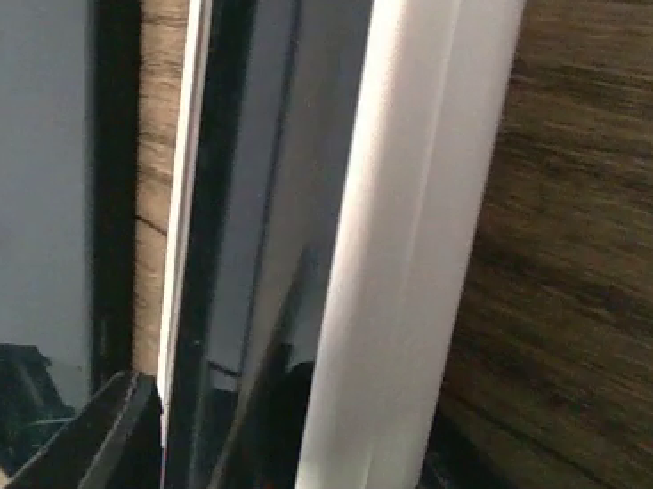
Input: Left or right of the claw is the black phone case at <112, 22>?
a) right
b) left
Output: b)
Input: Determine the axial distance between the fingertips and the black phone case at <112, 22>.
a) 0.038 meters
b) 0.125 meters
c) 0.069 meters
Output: c)
